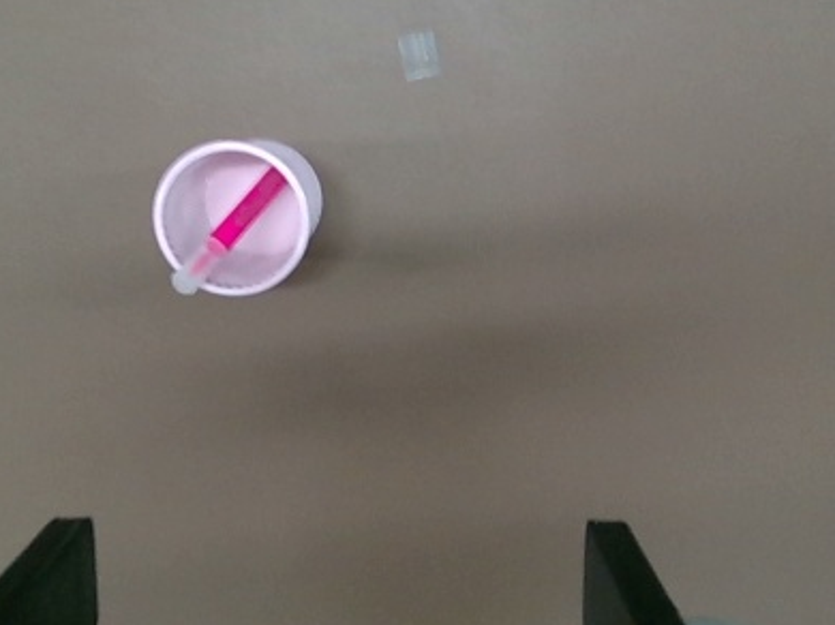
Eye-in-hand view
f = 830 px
Which side of the fingers is the pink marker at pixel [191, 275] on, and how far over? No need to be exact.
110 millimetres left, roughly.
How far in the gripper's pointing direction does the pink marker at pixel [191, 275] lie beyond the fingertips? No need to be exact.
324 millimetres along the approach axis.
